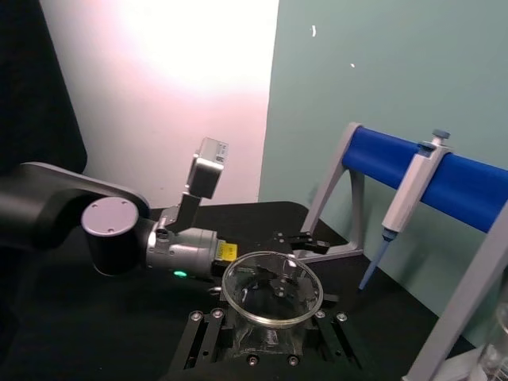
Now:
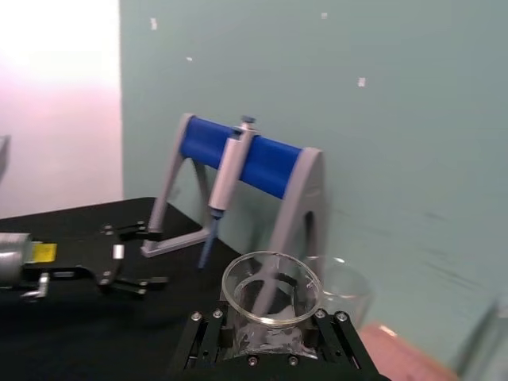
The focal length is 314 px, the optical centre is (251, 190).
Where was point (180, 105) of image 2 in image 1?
[335, 113]
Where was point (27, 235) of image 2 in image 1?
[215, 233]
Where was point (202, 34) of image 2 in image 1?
[371, 39]
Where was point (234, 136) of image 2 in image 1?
[423, 152]
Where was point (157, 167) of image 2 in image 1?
[300, 173]
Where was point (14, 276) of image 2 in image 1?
[206, 270]
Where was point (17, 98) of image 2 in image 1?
[186, 104]
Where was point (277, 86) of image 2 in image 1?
[471, 94]
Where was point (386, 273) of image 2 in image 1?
out of view
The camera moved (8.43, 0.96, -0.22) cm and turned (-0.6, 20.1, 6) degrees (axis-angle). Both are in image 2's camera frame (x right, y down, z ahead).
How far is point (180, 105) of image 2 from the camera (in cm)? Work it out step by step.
Same point in image 1: (335, 113)
Lens distortion: small
Without the rotation = (335, 113) rotated by (0.6, -20.1, -6) degrees = (215, 109)
Shift in x = 215 - 180 = 35 px
Pixels from centre = 215 - 251 = -36 px
Depth = (focal length * move right - pixels from centre * move ahead) / shift = (314 * 8.43 - (-36) * (-0.22)) / 35 = (2647.02 - 7.92) / 35 = 2639.1 / 35 = 75.4 cm
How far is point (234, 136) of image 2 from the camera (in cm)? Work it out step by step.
Same point in image 1: (423, 152)
Lens distortion: small
Without the rotation = (423, 152) rotated by (0.6, -20.1, -6) degrees = (295, 143)
Shift in x = 295 - 234 = 61 px
Pixels from centre = 295 - 251 = 44 px
Depth = (focal length * move right - pixels from centre * move ahead) / shift = (314 * 8.43 - 44 * (-0.22)) / 61 = (2647.02 - (-9.68)) / 61 = 2656.7 / 61 = 43.6 cm
